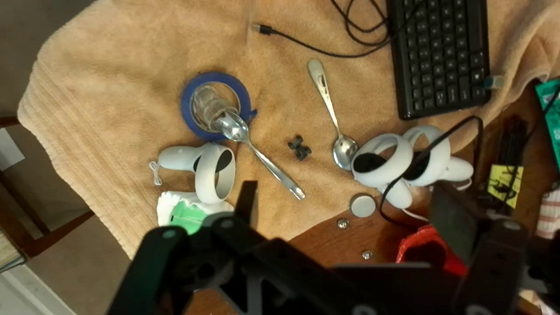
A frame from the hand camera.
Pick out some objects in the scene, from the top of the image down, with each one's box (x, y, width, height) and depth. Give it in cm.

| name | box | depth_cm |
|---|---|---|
| black keyboard | [387, 0, 103, 120] | 48.1 |
| orange towel | [18, 0, 542, 256] | 53.3 |
| metal spoon | [308, 59, 50, 112] | 53.2 |
| blue tape roll | [181, 72, 71, 70] | 50.8 |
| clear glass | [193, 84, 45, 48] | 49.7 |
| metal spoon | [215, 110, 90, 90] | 48.7 |
| white VR controller | [352, 125, 121, 83] | 50.3 |
| small black plastic part | [287, 135, 25, 26] | 52.9 |
| white VR controller | [150, 143, 85, 61] | 47.0 |
| green and white cloth | [157, 191, 77, 44] | 54.6 |
| round white lid | [350, 194, 26, 23] | 55.5 |
| red plastic object | [396, 225, 71, 51] | 57.3 |

